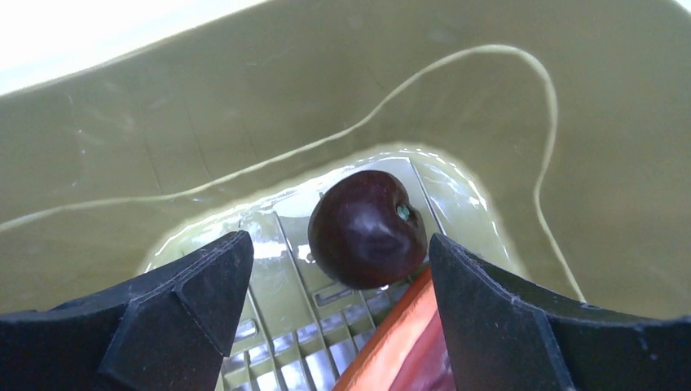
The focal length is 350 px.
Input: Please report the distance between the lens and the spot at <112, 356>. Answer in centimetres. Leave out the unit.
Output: 6.4
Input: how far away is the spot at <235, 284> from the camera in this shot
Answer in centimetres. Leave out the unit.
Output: 12.8
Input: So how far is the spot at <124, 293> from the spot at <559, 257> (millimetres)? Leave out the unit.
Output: 197
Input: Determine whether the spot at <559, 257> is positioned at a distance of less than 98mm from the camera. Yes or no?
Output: No
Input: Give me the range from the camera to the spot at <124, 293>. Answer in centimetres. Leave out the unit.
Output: 8.1
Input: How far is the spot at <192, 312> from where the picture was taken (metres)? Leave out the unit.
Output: 0.096
